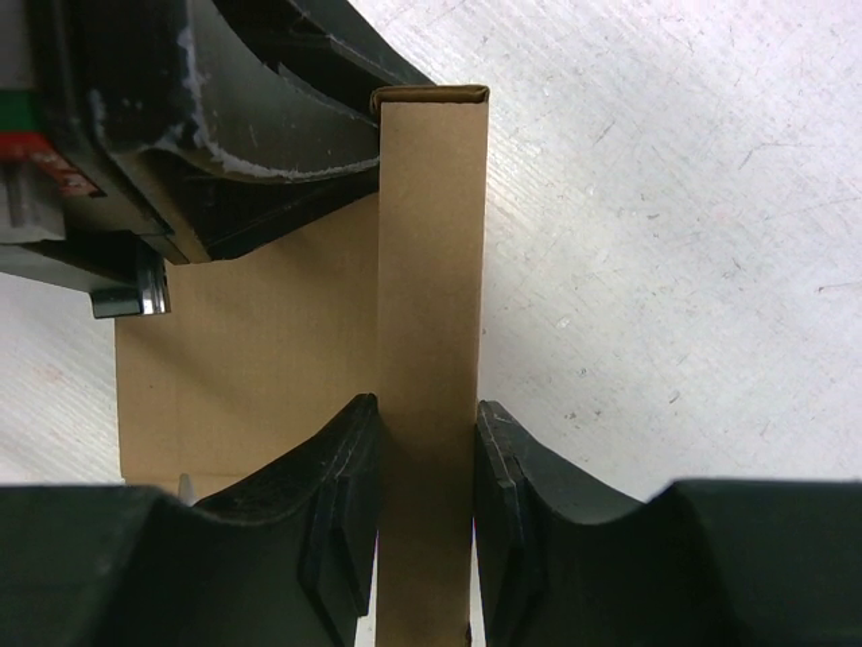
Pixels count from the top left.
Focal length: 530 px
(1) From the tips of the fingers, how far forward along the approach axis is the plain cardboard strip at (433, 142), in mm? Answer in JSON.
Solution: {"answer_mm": 18}
